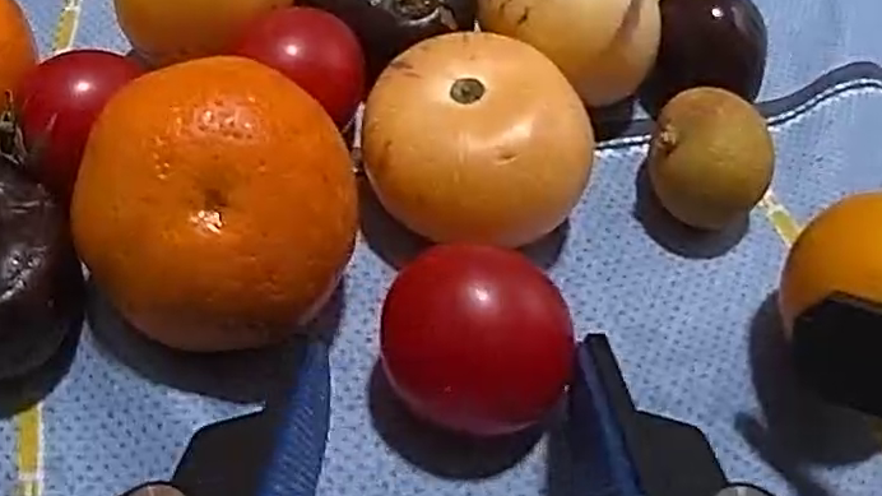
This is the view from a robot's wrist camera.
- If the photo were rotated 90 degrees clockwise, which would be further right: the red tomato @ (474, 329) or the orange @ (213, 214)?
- the orange
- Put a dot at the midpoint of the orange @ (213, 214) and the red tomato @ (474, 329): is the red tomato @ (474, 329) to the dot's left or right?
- right
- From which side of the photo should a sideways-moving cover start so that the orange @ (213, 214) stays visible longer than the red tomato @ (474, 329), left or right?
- right
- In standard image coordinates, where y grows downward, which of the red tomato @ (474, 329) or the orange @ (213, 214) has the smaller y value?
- the orange
